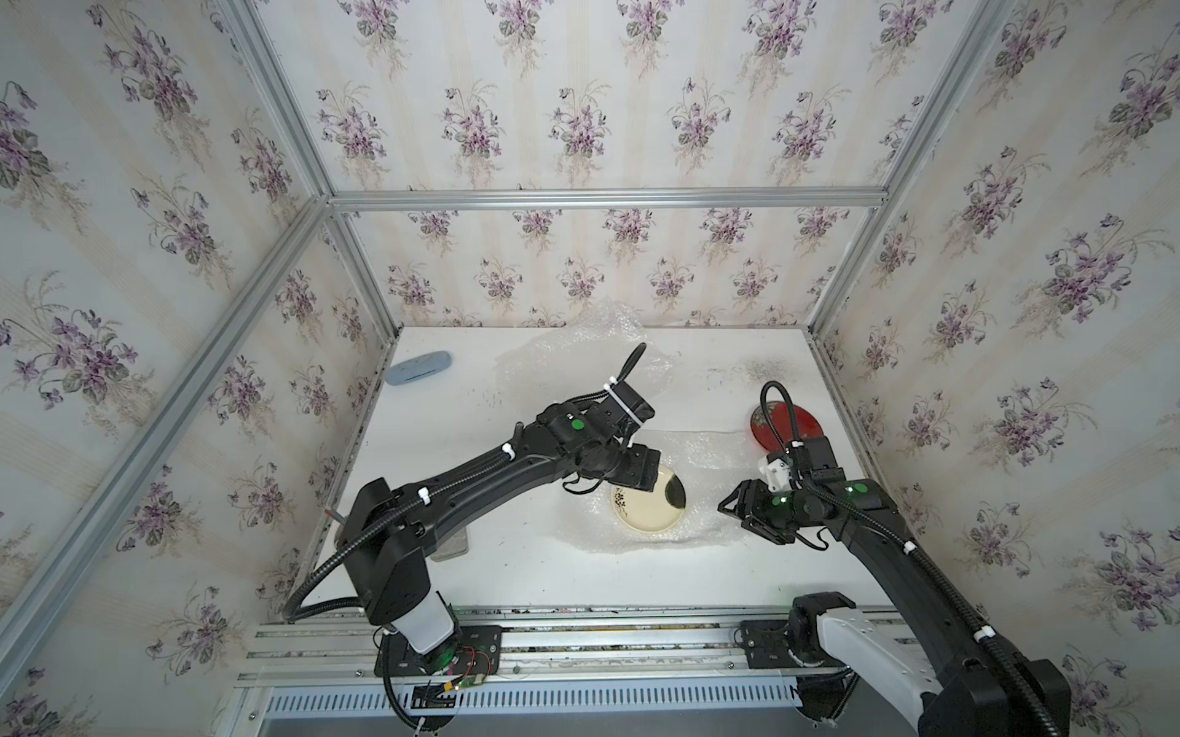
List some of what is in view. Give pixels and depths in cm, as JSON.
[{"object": "white vented panel", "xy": [733, 696], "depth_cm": 71.0}, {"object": "aluminium front rail", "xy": [544, 645], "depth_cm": 76.0}]
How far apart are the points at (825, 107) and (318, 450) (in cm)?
123.0
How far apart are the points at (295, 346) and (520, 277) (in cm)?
51.4
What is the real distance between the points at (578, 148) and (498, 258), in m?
0.327
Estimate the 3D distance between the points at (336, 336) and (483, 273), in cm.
36.9
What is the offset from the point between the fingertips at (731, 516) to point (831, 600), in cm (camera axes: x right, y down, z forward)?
10.6, 7.9, -13.9
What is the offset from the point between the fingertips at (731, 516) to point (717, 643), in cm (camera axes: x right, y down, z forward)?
-3.7, 20.1, -4.6
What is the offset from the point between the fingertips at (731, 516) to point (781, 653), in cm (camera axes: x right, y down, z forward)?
6.1, 20.2, -6.9
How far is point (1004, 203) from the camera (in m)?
0.737
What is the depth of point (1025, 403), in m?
0.706
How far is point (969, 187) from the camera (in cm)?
79.9
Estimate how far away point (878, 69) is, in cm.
81.0
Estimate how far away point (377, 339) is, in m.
1.208
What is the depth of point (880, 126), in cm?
88.2
